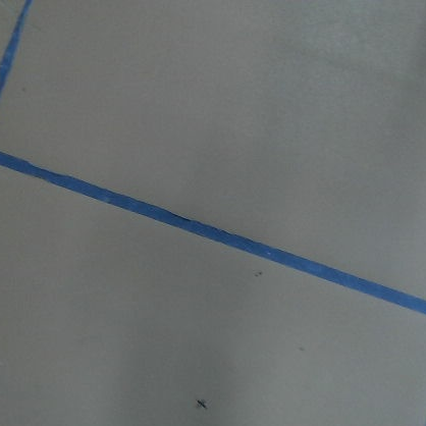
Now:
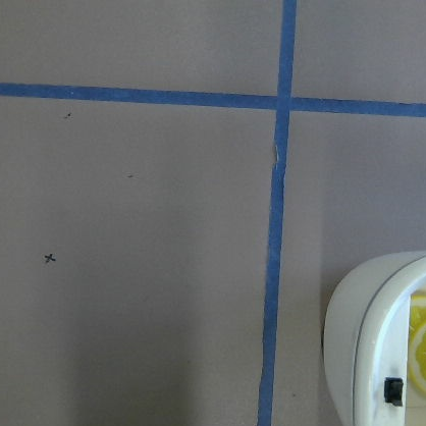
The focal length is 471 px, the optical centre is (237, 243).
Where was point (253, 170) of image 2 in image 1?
[422, 379]
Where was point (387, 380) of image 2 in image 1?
out of view
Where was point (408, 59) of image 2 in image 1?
out of view
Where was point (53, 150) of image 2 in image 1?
[235, 302]
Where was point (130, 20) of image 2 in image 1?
[344, 200]
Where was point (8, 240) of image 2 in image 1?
[167, 375]
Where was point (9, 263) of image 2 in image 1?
[162, 398]
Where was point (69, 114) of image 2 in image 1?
[260, 273]
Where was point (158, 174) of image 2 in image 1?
[329, 355]
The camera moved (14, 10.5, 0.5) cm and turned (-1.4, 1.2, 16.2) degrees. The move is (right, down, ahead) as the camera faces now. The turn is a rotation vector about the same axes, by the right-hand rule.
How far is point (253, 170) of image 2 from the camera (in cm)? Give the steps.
In image 1: (422, 379)
Lens distortion: small
Corrected for the turn = (422, 379) rotated by (1.4, -1.2, -16.2) degrees = (438, 311)
Parallax in x = 438 − 253 = 185 px
Pixels from centre = 438 − 237 = 201 px
Depth = (focal length × move right − pixels from centre × move ahead) ÷ parallax = (471 × 14 − 201 × 0.5) ÷ 185 = (6594 − 100.5) ÷ 185 = 6493.5 ÷ 185 = 35.1 cm
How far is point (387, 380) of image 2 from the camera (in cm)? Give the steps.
In image 1: out of view, so can't triangulate
Depth ≈ 21.8 cm
